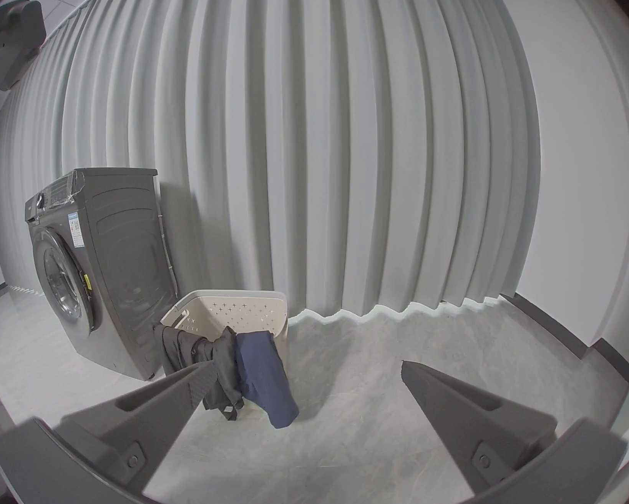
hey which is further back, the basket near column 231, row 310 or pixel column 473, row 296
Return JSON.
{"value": "pixel column 473, row 296"}
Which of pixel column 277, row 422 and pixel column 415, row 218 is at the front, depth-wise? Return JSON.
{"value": "pixel column 277, row 422"}
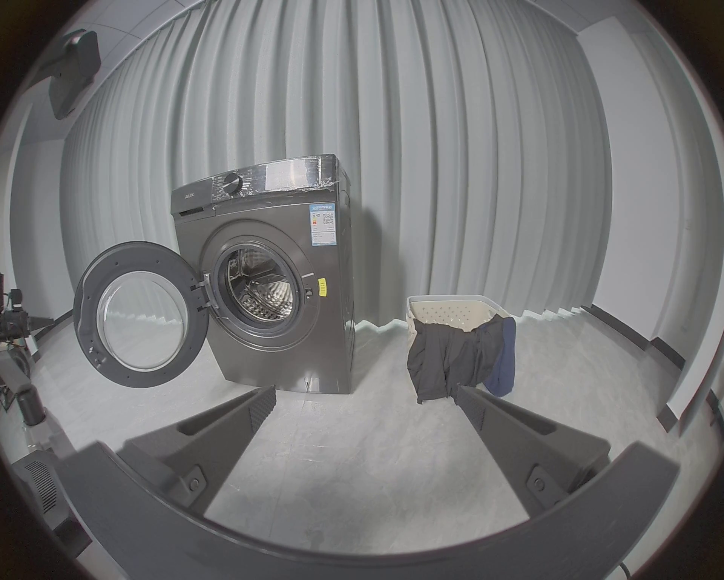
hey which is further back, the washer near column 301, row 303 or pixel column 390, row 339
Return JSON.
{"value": "pixel column 390, row 339"}
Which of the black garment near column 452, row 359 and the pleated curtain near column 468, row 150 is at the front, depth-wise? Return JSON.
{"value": "black garment"}
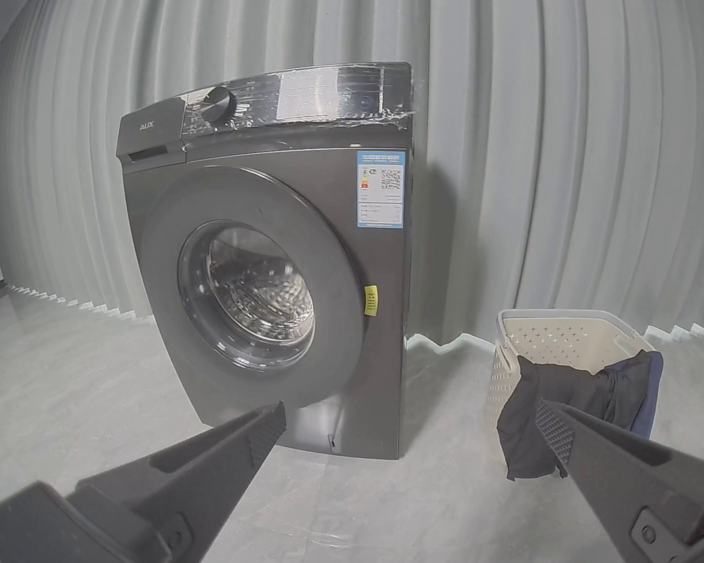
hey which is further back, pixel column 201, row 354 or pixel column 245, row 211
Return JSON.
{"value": "pixel column 201, row 354"}
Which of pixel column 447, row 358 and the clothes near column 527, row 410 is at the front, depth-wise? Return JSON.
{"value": "clothes near column 527, row 410"}
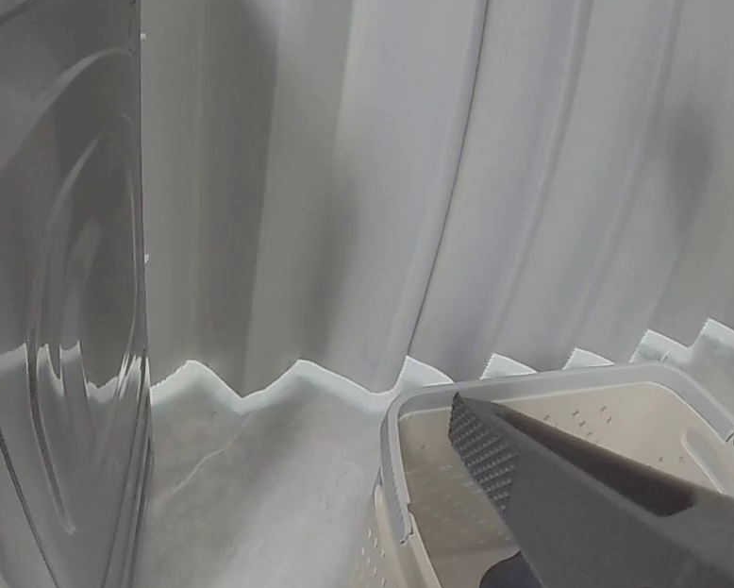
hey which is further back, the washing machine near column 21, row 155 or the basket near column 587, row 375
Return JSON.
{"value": "basket"}
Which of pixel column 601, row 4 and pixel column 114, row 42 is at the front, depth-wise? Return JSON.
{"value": "pixel column 114, row 42"}
